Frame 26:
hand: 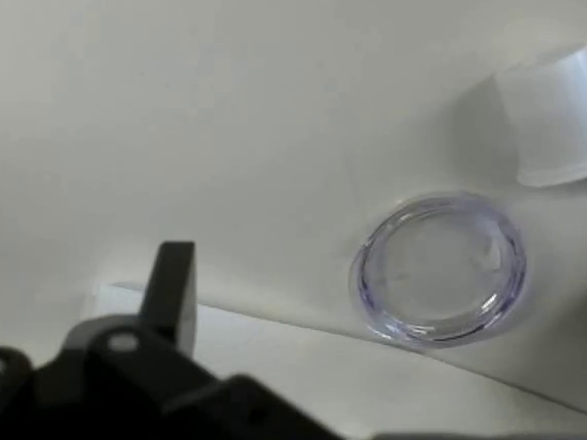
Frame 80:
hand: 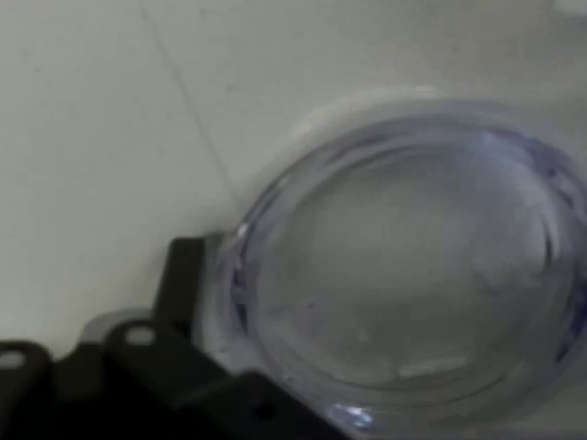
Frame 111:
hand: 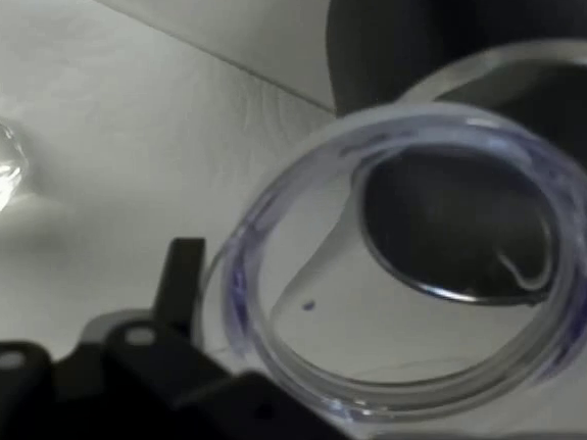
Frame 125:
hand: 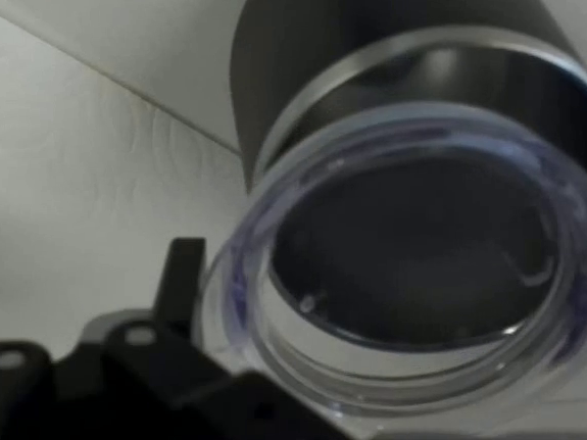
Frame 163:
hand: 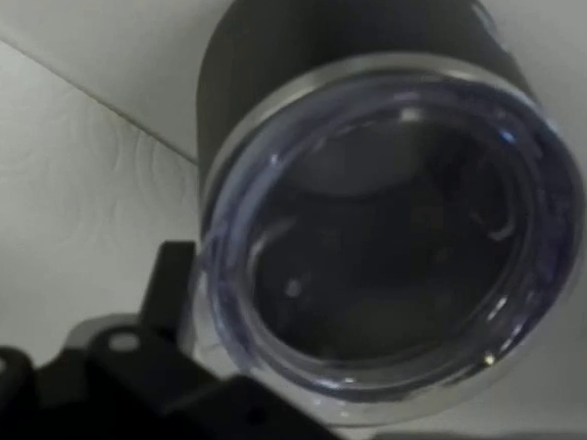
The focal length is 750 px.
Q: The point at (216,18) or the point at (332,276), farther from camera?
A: point at (216,18)
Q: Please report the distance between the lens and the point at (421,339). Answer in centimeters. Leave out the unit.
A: 17.6
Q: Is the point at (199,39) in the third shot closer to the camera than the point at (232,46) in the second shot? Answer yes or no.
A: No.
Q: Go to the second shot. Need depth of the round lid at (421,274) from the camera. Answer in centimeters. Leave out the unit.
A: 16.2
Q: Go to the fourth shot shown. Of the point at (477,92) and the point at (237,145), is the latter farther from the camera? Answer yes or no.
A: Yes.
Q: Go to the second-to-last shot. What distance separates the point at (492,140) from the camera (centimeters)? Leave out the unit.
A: 14.6
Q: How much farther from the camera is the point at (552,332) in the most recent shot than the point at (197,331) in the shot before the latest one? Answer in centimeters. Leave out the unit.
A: 21.1
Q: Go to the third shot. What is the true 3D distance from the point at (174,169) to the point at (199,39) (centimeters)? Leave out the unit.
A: 5.8
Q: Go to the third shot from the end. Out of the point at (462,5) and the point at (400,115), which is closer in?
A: point at (400,115)
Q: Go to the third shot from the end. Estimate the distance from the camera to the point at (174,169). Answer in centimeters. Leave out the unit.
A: 30.4
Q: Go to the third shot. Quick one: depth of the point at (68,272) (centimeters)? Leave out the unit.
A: 33.4
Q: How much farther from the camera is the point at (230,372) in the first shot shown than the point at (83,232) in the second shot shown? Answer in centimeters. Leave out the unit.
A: 21.4
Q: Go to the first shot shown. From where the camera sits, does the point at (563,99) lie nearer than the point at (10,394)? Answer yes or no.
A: No.
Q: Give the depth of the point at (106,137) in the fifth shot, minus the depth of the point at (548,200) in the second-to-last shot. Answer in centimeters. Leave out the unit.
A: 11.2
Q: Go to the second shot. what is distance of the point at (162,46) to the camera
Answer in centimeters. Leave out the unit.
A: 14.0
